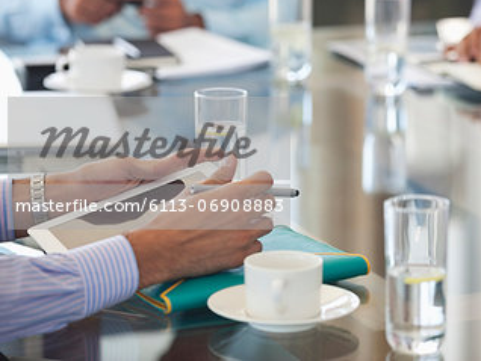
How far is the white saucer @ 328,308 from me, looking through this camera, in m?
approximately 1.500 m
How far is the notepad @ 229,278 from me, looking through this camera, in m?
approximately 1.564 m
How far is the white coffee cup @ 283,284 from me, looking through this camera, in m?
approximately 1.454 m
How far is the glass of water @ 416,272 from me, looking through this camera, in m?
approximately 1.436 m
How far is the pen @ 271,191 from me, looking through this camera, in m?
approximately 1.655 m
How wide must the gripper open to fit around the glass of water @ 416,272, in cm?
approximately 5.3 cm
